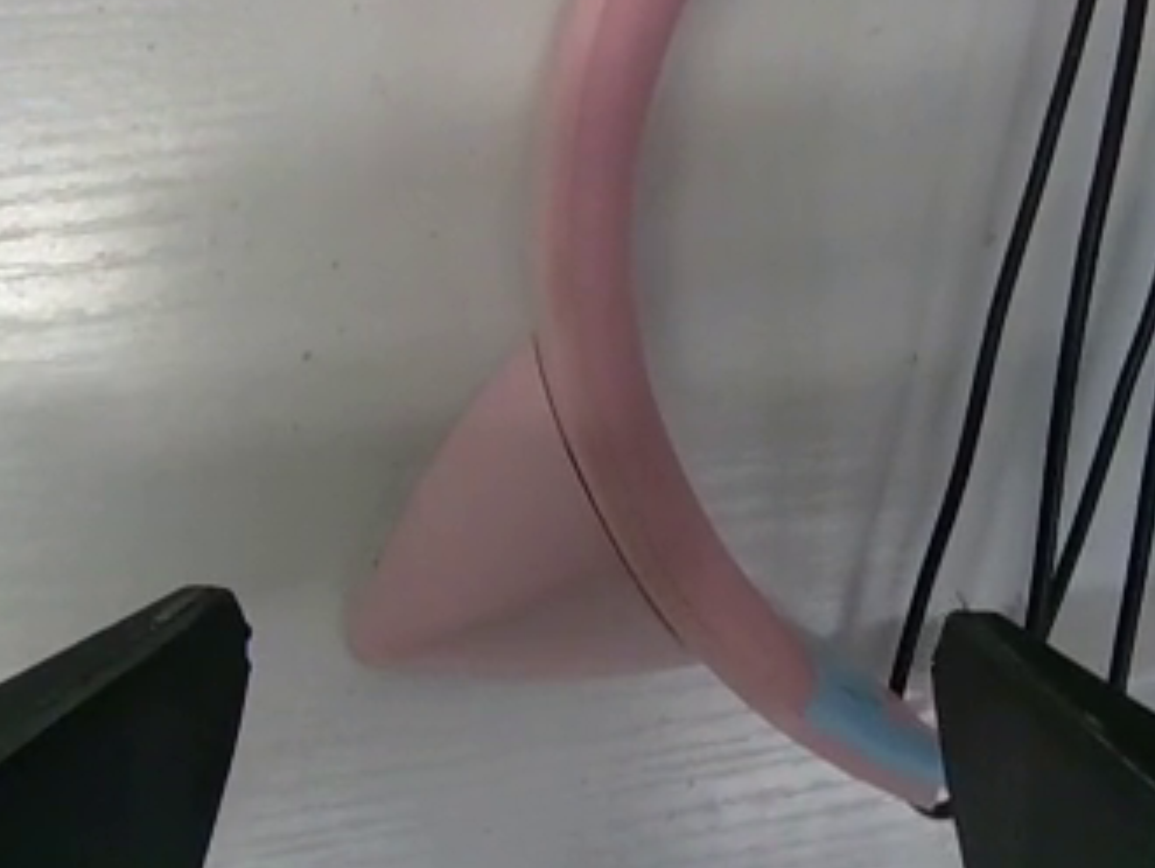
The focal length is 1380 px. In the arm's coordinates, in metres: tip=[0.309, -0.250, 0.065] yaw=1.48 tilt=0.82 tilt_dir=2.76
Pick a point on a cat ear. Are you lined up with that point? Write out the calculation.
Cat ear: pixel (470, 568)
Going straight down, the gripper lands at: (490, 551)
Offset right in the image: about -0.003 m
Offset up in the image: about -0.002 m
Image right, in the arm's axes = (cos(yaw), sin(yaw)) = (cos(1.48), sin(1.48)) = (0.091, 0.996)
Image up, in the arm's axes = (-sin(yaw), cos(yaw)) = (-0.996, 0.091)
Move = offset right * image right + offset up * image up = -0.003 * (0.091, 0.996) + (-0.002) * (-0.996, 0.091) = (0.002, -0.003) m
New position = tip + move = (0.309, -0.250) + (0.002, -0.003) = (0.311, -0.253) m
Length of the move = sqrt(0.002^2 + (-0.003)^2) = 0.004 m
Lined up (within 0.02 m)? 0.004 < 0.02, so yes
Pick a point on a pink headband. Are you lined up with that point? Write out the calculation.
Pink headband: pixel (589, 288)
Going straight down, the gripper lands at: (490, 551)
Offset right in the image: about 0.008 m
Offset up in the image: about 0.038 m
Image right, in the arm's axes = (cos(yaw), sin(yaw)) = (cos(1.48), sin(1.48)) = (0.091, 0.996)
Image up, in the arm's axes = (-sin(yaw), cos(yaw)) = (-0.996, 0.091)
Move = offset right * image right + offset up * image up = 0.008 * (0.091, 0.996) + 0.038 * (-0.996, 0.091) = (-0.037, 0.011) m
New position = tip + move = (0.309, -0.250) + (-0.037, 0.011) = (0.272, -0.239) m
Length of the move = sqrt((-0.037)^2 + 0.011^2) = 0.039 m
Lined up (within 0.02 m)? 0.039 >= 0.02, so no
